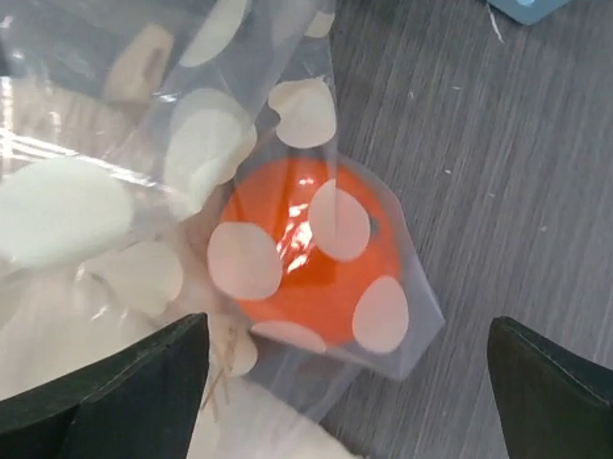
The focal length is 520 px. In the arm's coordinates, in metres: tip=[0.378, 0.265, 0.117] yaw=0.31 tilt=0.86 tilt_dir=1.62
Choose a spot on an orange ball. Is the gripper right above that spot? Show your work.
Orange ball: at (326, 222)
Going straight down, the gripper lands at: (319, 311)
Gap right in the picture ≈ 0.002 m
Gap up in the picture ≈ 0.031 m
Picture right, in the arm's axes = (cos(yaw), sin(yaw)) = (cos(0.31), sin(0.31)) = (0.952, 0.305)
Picture up, in the arm's axes = (-sin(yaw), cos(yaw)) = (-0.305, 0.952)
Move = gap right · picture right + gap up · picture up = 0.002 · (0.952, 0.305) + 0.031 · (-0.305, 0.952) = (-0.008, 0.030) m
New position = tip + move = (0.378, 0.265) + (-0.008, 0.030) = (0.370, 0.295) m
Length of the move = √((-0.008)² + 0.030²) = 0.031 m
Lined up (within 0.02 m)? 0.031 ≥ 0.02, so no
